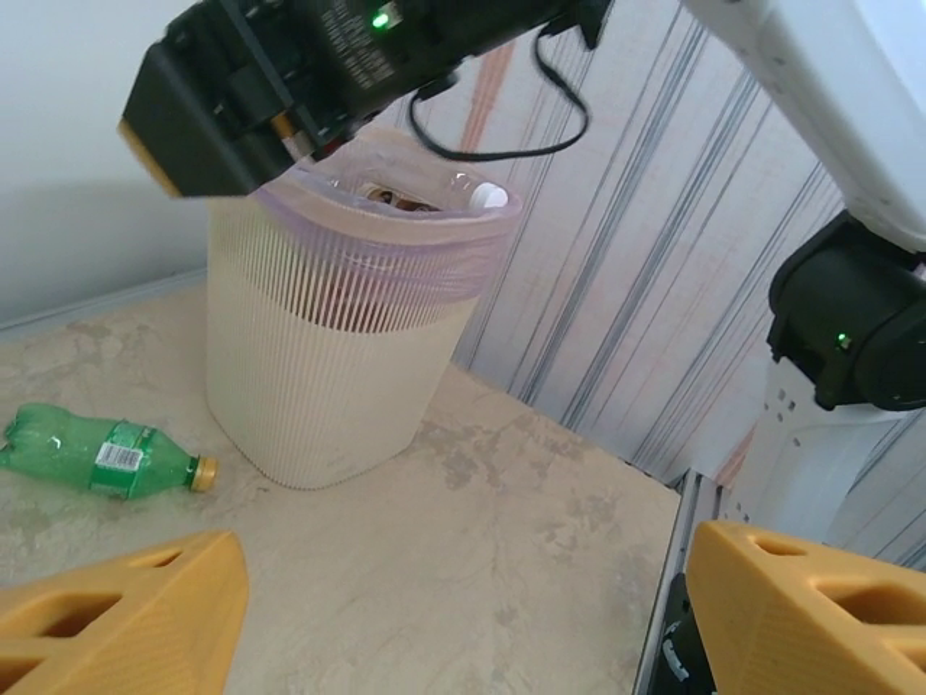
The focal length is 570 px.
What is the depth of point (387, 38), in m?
0.205
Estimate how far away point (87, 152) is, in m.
0.671
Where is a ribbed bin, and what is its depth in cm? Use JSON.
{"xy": [345, 296], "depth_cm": 42.7}
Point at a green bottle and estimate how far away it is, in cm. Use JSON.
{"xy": [123, 459], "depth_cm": 45.6}
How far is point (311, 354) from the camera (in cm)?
45.9
